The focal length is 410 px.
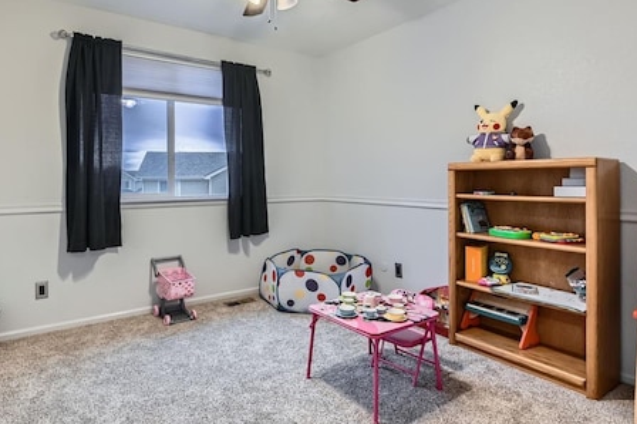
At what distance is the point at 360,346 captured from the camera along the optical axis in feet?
9.06

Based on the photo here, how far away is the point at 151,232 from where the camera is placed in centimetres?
332

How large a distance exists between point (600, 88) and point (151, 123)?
3130 mm

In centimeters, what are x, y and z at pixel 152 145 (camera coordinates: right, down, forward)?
(-141, -56, 337)

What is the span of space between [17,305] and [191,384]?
1.53 m

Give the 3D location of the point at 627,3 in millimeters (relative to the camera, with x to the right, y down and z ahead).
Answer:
(1625, -1107, 2217)

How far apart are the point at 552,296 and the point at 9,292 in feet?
11.3

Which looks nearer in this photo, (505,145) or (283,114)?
(505,145)

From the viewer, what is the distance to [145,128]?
3.31 meters

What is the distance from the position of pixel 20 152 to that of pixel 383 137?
2.82 meters

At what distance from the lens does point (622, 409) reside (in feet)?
6.96

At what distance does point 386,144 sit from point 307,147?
0.93m

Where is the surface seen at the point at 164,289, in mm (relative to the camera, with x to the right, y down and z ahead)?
(-1203, 593, 3163)

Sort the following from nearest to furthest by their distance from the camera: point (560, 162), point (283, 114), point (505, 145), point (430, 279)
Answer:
point (560, 162) < point (505, 145) < point (430, 279) < point (283, 114)

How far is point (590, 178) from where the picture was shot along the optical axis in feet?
7.02

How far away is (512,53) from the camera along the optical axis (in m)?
2.70

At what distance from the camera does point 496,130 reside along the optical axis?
2.67m

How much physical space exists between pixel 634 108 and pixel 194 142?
3084 millimetres

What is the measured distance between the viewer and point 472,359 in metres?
2.63

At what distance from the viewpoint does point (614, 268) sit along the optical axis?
2329 mm

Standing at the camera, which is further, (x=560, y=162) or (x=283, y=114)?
(x=283, y=114)

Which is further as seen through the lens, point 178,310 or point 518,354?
point 178,310

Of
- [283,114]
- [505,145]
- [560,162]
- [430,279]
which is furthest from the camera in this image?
[283,114]
